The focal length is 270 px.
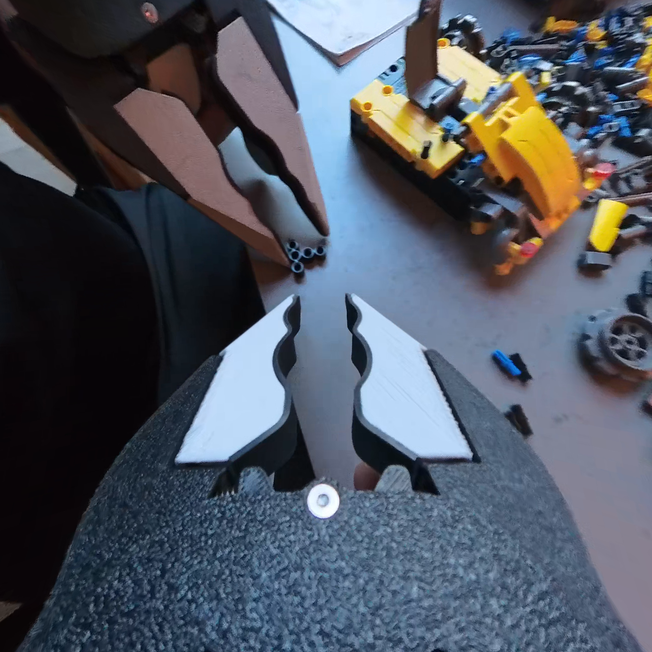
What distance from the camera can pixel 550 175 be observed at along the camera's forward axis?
139 millimetres

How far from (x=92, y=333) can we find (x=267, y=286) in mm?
141

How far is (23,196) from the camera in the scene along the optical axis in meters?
0.186

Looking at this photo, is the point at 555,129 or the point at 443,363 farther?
the point at 555,129

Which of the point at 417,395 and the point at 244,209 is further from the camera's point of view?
the point at 244,209

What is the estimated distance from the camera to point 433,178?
17.0 cm

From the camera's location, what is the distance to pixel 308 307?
168 mm

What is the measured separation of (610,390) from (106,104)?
27.7 cm

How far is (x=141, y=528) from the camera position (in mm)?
51

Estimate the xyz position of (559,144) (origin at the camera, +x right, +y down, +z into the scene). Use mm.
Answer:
(118, -92, 138)

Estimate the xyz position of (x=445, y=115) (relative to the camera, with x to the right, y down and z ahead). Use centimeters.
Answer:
(6.9, -12.2, 15.9)

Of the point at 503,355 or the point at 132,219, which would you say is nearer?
the point at 503,355

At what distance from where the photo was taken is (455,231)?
178 millimetres

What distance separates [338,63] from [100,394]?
31.4 centimetres

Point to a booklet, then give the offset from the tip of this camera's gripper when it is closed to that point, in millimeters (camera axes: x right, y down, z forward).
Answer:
(338, 24), offset (11, -235, 74)

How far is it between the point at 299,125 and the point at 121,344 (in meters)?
0.209

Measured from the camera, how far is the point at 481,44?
0.175 m

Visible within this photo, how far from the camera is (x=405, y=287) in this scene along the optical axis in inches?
6.69
